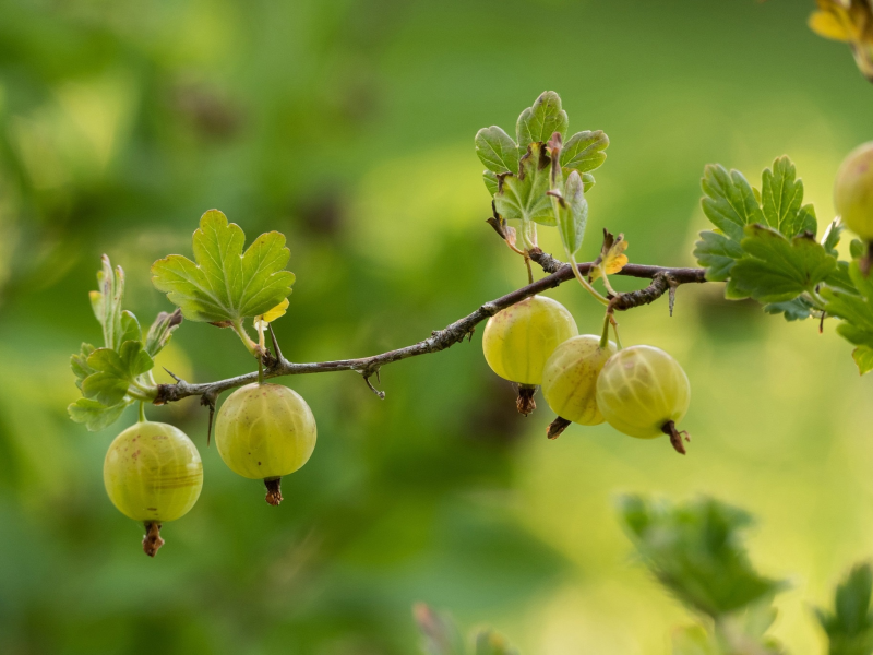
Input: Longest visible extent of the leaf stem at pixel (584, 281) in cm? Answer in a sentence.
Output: It's 1.1 cm long.
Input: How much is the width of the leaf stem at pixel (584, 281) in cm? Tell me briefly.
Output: Somewhere near 0.1 cm.
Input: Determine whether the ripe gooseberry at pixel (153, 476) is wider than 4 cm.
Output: no
